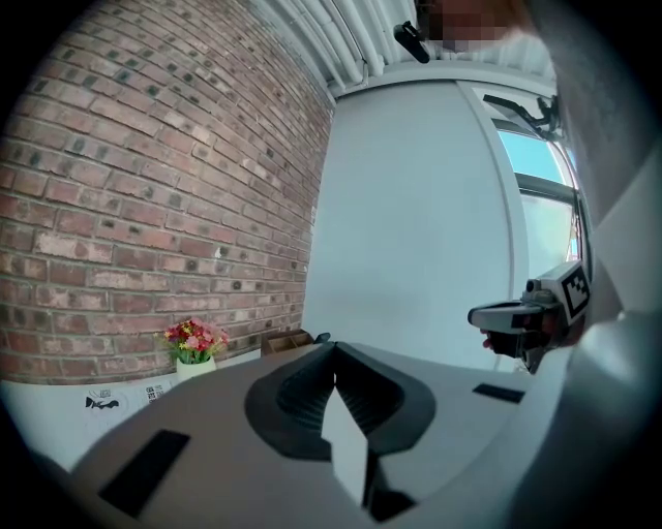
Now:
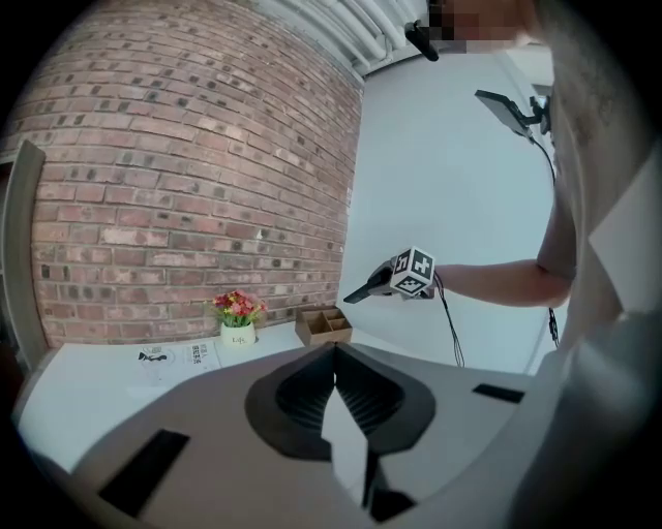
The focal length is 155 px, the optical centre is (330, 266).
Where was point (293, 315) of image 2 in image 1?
[257, 343]
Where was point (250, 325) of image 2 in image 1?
[211, 360]
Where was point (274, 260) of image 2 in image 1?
[234, 282]
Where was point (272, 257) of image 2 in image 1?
[232, 279]
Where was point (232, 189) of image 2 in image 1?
[190, 198]
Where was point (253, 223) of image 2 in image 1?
[212, 239]
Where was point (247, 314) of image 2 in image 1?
[206, 348]
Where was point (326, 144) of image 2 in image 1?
[294, 159]
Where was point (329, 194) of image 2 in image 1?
[294, 212]
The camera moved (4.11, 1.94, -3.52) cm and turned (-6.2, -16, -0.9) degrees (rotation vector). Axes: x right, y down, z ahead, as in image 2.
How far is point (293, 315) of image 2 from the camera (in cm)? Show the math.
Same point in image 1: (257, 343)
Lens distortion: too large to triangulate
Depth: about 76.1 cm
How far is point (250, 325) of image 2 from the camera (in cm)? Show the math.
Same point in image 1: (211, 360)
Lens distortion: too large to triangulate
Depth: about 51.2 cm
